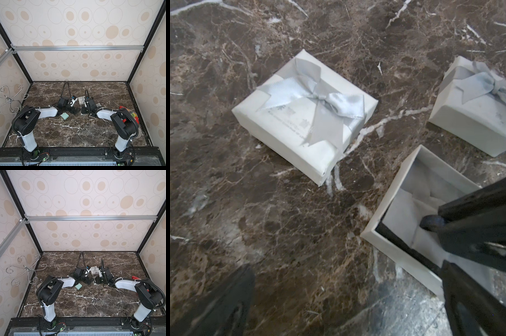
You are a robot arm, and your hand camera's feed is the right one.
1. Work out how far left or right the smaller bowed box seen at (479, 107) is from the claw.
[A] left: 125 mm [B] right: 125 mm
B
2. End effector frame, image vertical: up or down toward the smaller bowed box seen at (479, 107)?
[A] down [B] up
B
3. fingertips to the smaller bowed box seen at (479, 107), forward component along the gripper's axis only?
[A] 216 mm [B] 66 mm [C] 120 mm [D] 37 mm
C
